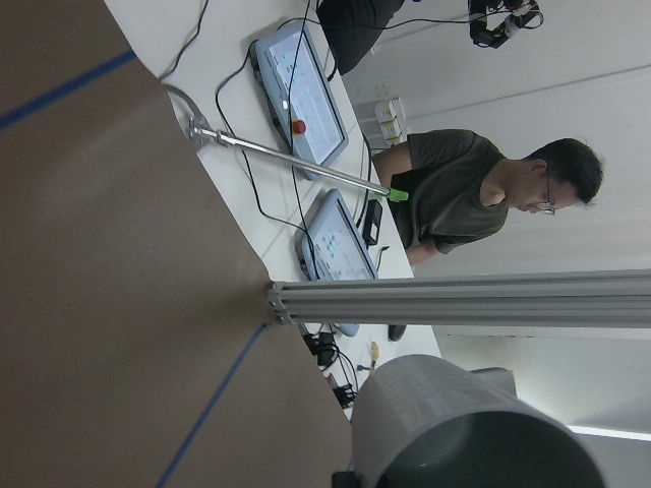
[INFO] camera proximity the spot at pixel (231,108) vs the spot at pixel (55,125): the spot at pixel (55,125)
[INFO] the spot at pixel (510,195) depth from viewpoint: 1513 mm
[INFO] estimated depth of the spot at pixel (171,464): 537 mm
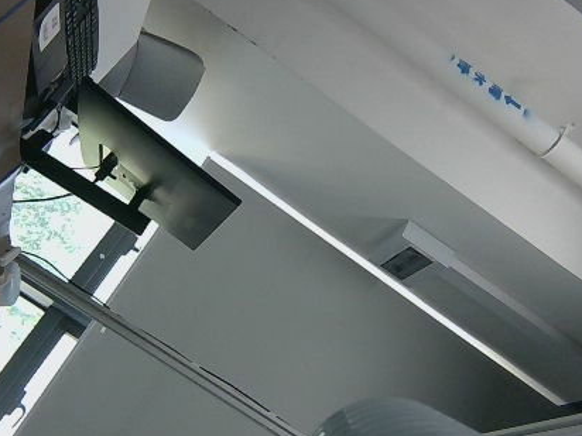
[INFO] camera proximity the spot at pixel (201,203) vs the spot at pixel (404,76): the spot at pixel (201,203)
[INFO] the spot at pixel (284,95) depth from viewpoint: 2506 mm
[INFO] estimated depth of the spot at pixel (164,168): 1098 mm
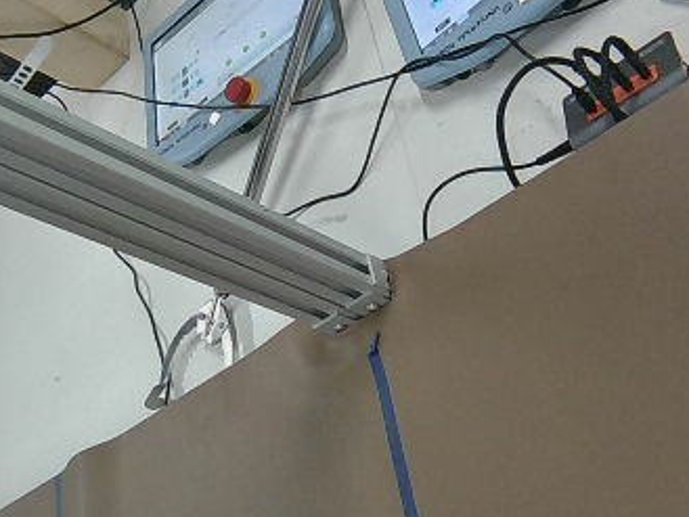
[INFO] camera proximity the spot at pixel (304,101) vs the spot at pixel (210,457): the spot at pixel (210,457)
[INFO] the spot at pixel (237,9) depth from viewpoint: 1102 mm
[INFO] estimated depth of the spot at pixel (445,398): 644 mm
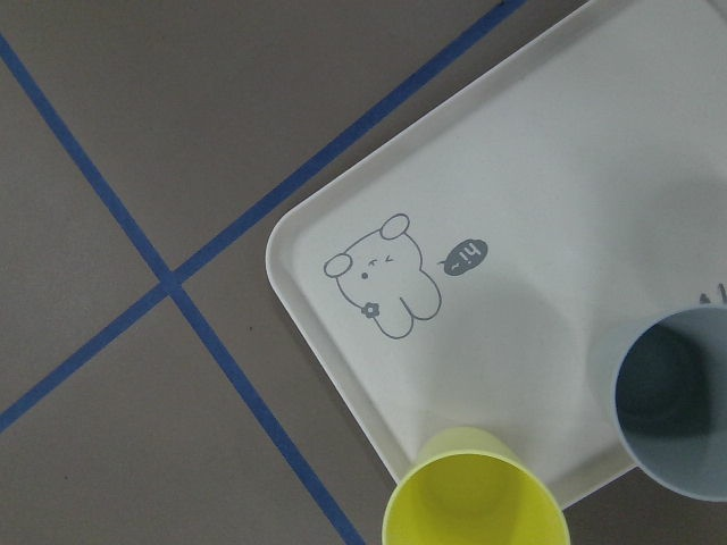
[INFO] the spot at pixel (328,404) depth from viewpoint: 316 mm
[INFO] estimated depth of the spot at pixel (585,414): 292 mm
